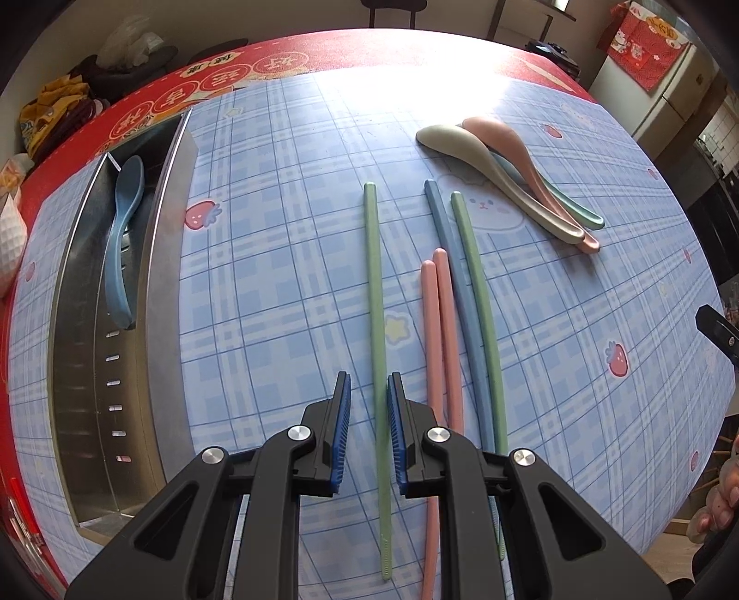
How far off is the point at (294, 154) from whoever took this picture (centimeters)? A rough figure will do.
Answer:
18
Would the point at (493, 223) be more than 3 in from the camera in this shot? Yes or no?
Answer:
Yes.
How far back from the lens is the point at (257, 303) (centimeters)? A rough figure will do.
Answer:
14
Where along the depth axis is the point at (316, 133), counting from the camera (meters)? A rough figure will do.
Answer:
0.19
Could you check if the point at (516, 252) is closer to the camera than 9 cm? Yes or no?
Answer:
No.
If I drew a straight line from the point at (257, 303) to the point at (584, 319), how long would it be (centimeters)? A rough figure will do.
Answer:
20
